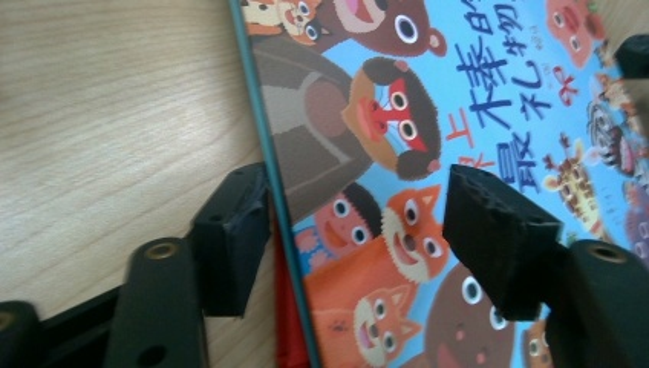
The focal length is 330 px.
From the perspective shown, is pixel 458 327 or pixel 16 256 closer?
pixel 16 256

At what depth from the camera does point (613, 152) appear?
0.191 m

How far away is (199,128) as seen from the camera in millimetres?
104

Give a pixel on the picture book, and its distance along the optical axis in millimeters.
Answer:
(429, 154), 108 millimeters

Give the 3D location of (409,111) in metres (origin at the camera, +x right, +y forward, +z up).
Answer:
(0.028, 0.109, 0.024)

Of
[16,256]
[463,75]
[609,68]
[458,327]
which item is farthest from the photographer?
[609,68]

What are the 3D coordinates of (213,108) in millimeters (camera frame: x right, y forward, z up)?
(-36, 107, 25)

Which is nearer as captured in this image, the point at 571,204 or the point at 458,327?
the point at 458,327

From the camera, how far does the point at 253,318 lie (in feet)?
0.328

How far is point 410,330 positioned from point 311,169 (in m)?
0.052

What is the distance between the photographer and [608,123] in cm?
19.6

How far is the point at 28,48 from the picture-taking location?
0.087m

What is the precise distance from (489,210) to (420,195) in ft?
0.096

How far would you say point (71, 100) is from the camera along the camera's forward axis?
0.089 meters

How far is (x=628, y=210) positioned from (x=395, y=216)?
172 millimetres

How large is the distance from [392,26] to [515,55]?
3.42 inches

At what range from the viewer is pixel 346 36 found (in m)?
0.108

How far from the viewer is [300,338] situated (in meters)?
0.092
